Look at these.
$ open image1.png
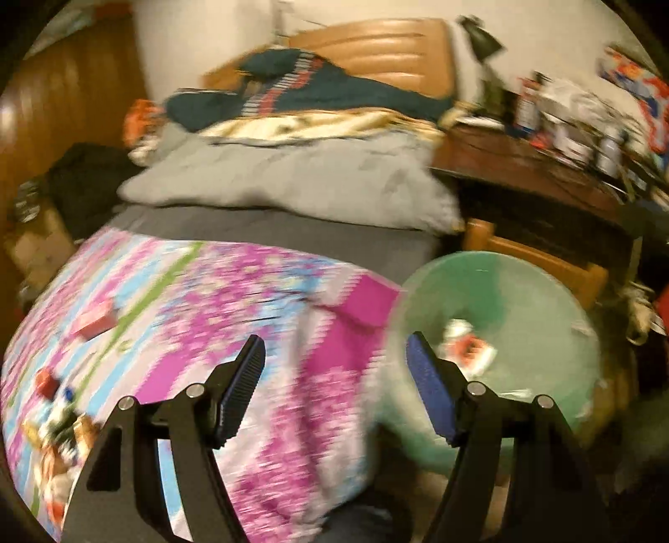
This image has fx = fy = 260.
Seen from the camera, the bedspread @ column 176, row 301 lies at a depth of 395 mm.
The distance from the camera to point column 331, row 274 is 378 mm.
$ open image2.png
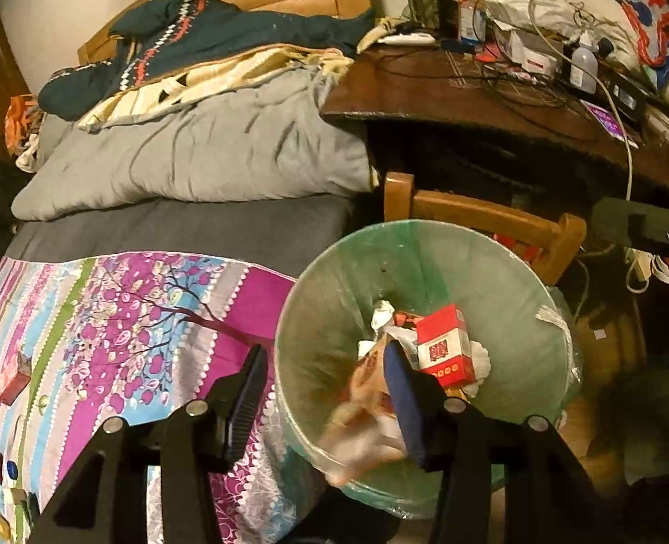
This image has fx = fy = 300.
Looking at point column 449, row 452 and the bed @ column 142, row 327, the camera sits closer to point column 449, row 452.
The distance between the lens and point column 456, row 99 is 339 mm.
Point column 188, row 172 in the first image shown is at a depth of 684 mm.
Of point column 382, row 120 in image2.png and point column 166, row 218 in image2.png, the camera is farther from point column 166, row 218 in image2.png.
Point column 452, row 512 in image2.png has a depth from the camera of 41 mm.
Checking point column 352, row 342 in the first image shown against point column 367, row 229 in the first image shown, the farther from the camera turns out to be point column 367, row 229 in the first image shown.
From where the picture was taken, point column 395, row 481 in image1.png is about 222 mm away.
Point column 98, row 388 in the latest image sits 266 mm from the camera.
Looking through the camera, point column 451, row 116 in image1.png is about 651 mm away.
